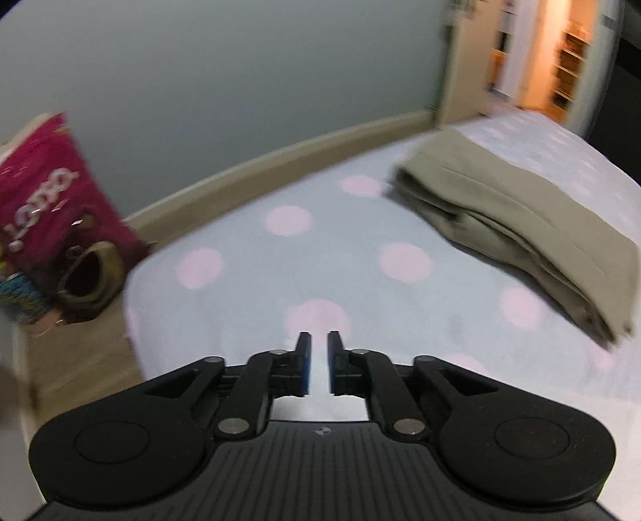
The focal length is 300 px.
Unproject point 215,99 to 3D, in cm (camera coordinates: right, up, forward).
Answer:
(-39.7, 63.3, 95.4)

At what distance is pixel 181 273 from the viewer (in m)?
0.353

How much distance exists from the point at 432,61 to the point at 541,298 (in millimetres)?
1742

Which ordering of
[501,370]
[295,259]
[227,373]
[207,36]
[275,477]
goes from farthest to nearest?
[207,36] > [295,259] > [501,370] > [227,373] > [275,477]

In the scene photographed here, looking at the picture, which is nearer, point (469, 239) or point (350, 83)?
point (469, 239)

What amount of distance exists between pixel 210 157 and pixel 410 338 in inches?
43.68

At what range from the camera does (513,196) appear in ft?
1.159

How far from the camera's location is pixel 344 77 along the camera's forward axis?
1.213 m

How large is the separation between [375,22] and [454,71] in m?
0.727

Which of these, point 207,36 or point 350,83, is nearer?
point 207,36

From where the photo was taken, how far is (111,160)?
833 mm

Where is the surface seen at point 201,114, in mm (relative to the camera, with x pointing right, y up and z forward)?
(-450, 575, 960)

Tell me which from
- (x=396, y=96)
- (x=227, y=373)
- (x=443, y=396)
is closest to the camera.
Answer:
(x=443, y=396)

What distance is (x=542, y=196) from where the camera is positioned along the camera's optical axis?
348 millimetres

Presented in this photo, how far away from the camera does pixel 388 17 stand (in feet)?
3.460

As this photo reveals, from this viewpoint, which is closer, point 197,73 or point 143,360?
point 143,360

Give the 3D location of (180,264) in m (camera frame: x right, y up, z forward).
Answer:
(-0.184, 0.002, 0.362)

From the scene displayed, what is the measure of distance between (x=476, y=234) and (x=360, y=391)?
360 millimetres

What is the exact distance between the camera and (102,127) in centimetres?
73.1

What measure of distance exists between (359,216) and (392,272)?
0.343 feet

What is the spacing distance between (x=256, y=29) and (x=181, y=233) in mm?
859

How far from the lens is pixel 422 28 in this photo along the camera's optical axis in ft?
3.937

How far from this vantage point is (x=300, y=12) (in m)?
0.858
